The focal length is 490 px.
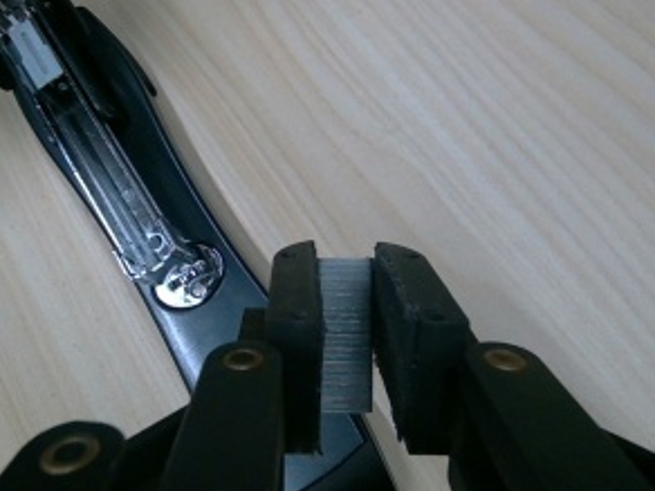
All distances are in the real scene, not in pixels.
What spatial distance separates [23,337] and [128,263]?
63mm

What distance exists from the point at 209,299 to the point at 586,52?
17.7 centimetres

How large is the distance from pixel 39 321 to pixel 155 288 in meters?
0.062

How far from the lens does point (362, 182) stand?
0.197 m

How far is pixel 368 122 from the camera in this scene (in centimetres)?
20.2

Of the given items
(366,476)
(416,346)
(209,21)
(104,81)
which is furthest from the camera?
(209,21)

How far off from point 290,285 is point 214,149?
0.136 metres

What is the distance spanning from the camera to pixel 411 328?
0.250 ft

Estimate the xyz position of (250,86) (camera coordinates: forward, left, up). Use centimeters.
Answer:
(21.0, 3.4, 6.9)

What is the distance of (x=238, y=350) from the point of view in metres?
0.073

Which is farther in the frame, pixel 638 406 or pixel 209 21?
pixel 209 21

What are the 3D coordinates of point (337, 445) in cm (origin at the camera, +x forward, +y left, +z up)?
(16.2, -0.3, -6.7)

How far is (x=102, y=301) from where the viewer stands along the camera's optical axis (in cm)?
19.6

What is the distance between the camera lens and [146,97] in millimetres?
197

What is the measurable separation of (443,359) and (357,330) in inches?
1.12

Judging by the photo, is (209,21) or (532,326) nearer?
(532,326)

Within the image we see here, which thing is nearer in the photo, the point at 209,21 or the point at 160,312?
the point at 160,312

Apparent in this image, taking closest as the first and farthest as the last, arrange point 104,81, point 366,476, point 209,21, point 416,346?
point 416,346 → point 366,476 → point 104,81 → point 209,21

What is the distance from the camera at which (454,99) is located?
201 mm

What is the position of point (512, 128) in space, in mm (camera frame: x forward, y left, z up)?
(196, -72, 46)

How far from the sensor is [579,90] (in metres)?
0.197

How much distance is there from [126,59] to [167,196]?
0.067 meters

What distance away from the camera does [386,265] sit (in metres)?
0.094
